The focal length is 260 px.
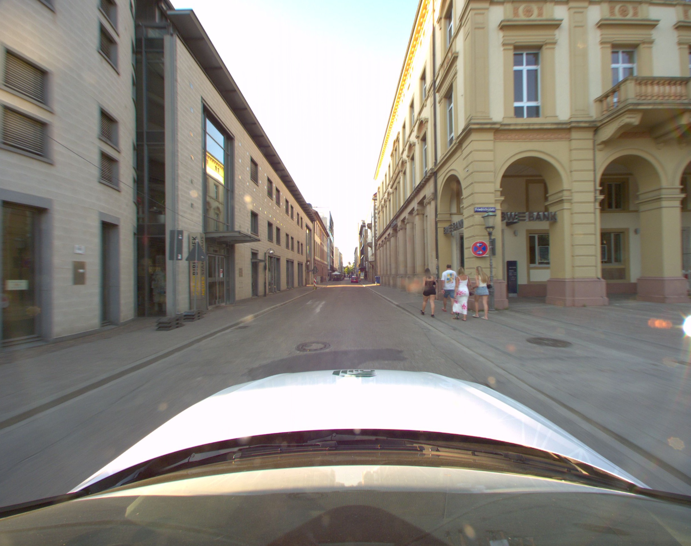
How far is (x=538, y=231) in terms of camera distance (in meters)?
14.5

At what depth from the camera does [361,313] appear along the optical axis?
9751 mm

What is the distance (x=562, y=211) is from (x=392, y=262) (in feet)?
62.5

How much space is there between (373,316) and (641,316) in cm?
759

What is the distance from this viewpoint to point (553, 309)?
8977 millimetres

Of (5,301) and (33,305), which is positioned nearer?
(5,301)

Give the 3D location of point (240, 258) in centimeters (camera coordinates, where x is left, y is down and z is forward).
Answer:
(660, -77, 1558)

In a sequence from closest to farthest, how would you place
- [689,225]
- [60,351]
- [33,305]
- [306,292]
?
[60,351] → [33,305] → [689,225] → [306,292]

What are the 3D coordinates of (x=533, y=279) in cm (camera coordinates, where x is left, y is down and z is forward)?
(-1008, 43, 1427)

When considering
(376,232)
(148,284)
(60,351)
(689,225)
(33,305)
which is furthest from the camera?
(376,232)

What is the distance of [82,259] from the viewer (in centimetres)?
669

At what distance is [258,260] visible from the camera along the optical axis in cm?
1732

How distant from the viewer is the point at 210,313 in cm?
1055

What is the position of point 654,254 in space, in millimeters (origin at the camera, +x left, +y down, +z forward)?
(-12312, -666, 10456)

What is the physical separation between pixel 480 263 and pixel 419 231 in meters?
9.78

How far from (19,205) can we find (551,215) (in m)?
16.2

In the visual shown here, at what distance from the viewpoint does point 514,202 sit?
46.8 ft

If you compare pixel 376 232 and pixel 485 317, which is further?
pixel 376 232

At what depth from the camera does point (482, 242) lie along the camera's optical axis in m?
9.76

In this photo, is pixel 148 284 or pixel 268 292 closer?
pixel 148 284

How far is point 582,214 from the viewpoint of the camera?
10064 millimetres

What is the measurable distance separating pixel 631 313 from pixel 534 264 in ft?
23.7

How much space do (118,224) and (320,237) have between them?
2027 inches
